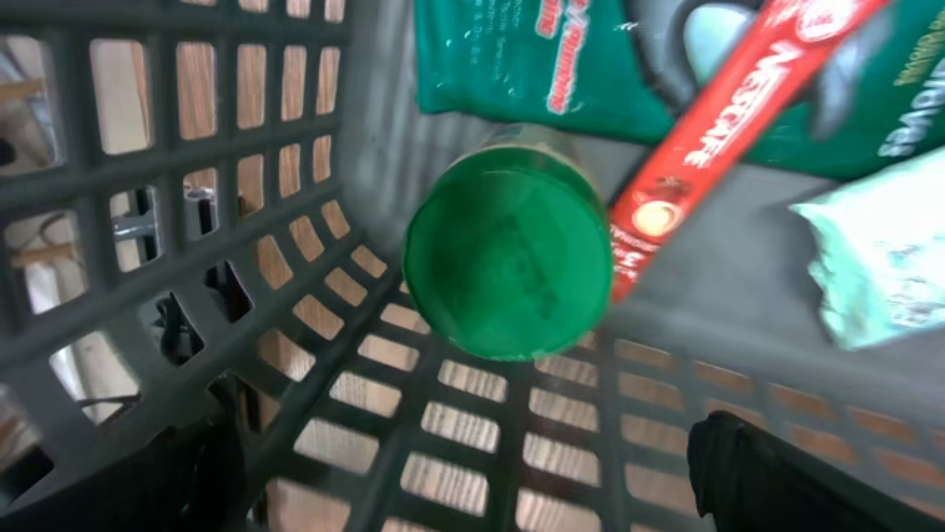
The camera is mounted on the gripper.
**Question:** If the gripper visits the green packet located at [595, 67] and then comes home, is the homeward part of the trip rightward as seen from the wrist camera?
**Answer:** no

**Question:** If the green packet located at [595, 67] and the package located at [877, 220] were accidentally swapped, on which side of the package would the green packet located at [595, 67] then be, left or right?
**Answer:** right

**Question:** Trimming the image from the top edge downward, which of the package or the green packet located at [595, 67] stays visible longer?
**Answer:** the package

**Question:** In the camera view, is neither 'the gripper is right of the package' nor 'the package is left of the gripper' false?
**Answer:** no

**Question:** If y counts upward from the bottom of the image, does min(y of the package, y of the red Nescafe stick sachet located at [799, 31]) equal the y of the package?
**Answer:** yes

